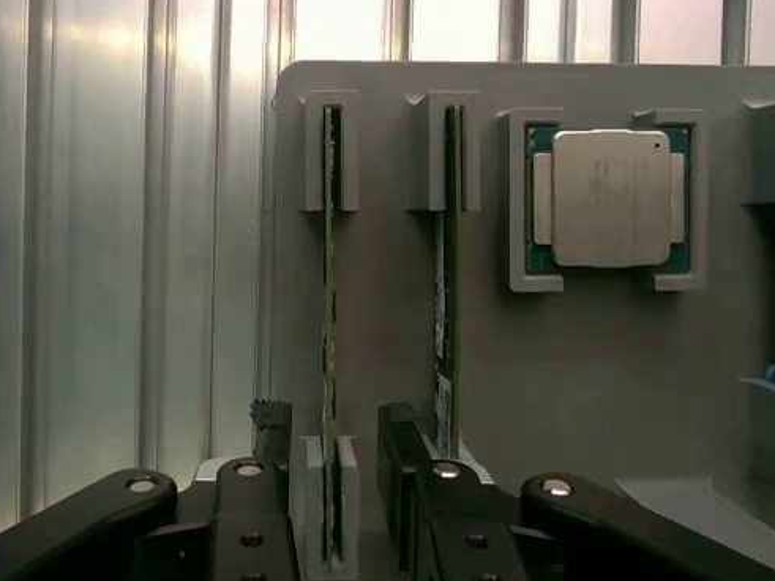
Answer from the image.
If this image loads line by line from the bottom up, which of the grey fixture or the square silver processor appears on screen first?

the grey fixture

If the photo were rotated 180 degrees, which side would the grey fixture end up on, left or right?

left

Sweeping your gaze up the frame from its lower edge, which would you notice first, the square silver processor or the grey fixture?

the grey fixture

